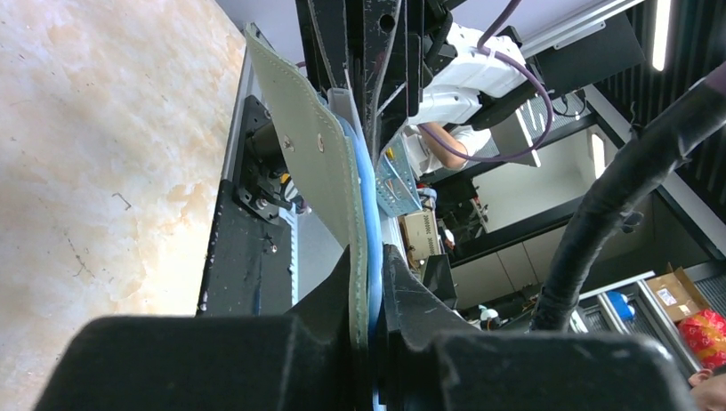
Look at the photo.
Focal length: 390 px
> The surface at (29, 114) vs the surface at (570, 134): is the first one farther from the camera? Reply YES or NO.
NO.
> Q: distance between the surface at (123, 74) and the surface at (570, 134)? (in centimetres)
510
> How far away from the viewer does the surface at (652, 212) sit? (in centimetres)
400
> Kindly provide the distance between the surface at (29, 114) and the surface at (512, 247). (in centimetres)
446
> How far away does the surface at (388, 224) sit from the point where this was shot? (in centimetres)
93
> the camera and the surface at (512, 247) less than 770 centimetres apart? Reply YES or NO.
YES.
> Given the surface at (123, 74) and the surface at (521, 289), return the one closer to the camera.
surface at (123, 74)
